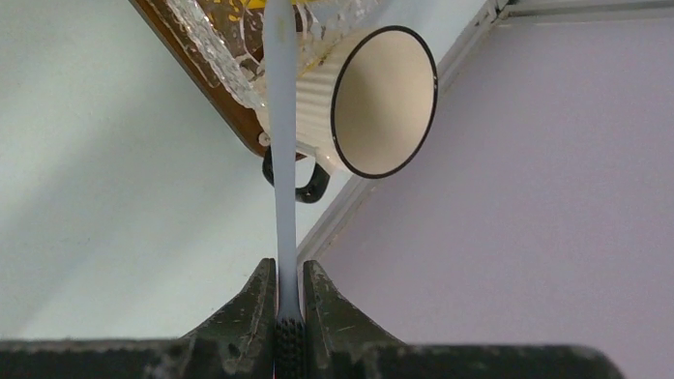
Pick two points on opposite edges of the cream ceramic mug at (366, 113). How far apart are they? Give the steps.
Actual size ~ 8.1 cm
Endpoints: (366, 176), (367, 30)
Size in the image = sqrt((367 - 366)**2 + (176 - 30)**2) = 146 px
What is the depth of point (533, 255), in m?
0.361
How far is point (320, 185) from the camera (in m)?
0.245
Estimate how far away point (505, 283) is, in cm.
36.2
